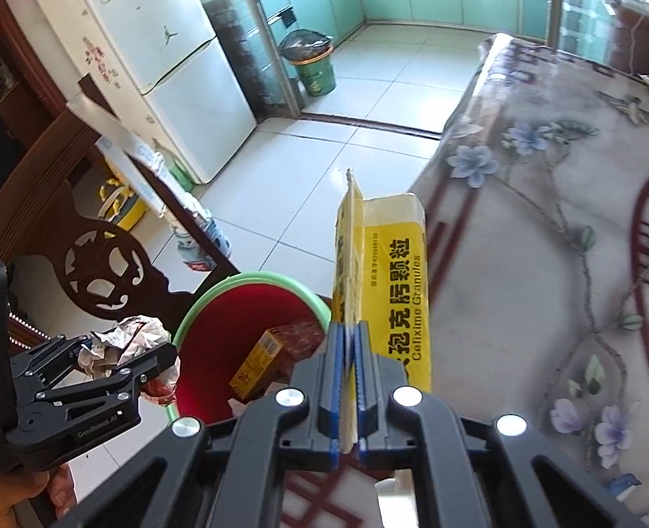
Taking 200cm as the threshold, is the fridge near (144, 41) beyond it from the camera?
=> no
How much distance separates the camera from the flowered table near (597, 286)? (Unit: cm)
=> The depth is 22.7cm.
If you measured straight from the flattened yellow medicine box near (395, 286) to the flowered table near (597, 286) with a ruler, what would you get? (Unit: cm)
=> I'd say 22.5cm.
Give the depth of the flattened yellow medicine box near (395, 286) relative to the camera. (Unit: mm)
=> I'd say 151mm.
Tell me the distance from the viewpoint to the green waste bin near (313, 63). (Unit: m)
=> The camera is 1.617m from the green waste bin near (313, 63).
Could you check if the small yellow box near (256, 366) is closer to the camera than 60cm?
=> yes
